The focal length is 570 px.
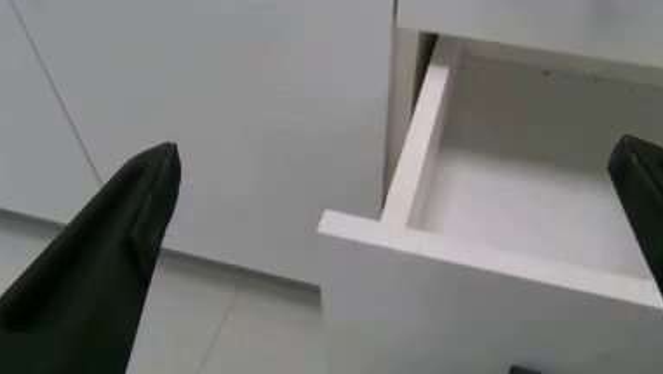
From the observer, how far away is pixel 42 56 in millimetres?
624

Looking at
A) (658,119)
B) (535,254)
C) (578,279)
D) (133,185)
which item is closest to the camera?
(133,185)

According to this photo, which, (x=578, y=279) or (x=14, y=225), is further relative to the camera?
(x=14, y=225)

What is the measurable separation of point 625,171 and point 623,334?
0.245m

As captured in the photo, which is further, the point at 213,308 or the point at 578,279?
the point at 213,308

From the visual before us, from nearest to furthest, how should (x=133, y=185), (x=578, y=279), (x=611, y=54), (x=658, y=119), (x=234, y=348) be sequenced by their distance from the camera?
(x=133, y=185) → (x=578, y=279) → (x=611, y=54) → (x=658, y=119) → (x=234, y=348)

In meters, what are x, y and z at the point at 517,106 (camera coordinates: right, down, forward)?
(0.218, -0.094, 0.658)

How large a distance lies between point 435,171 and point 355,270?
10.64 inches

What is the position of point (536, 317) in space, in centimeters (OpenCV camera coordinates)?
(12.4, 7.9, 33.7)

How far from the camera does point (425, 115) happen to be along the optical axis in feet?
1.507

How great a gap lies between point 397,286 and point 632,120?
44.5cm

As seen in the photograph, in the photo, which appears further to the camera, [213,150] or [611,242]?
[213,150]

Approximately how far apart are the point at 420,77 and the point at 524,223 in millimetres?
178

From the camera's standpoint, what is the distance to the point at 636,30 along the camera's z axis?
41.7cm

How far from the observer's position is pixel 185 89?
59.5cm

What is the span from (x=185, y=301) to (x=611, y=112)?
2.172ft

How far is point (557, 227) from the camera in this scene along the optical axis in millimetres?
550

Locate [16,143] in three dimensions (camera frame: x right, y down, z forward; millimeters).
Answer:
(-409, -56, 756)

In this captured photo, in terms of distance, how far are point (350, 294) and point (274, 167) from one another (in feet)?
0.943

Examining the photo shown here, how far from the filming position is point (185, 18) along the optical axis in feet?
1.739

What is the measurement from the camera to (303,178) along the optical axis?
0.636 meters

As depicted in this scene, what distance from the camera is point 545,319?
33.6 cm

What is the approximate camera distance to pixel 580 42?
0.436 m
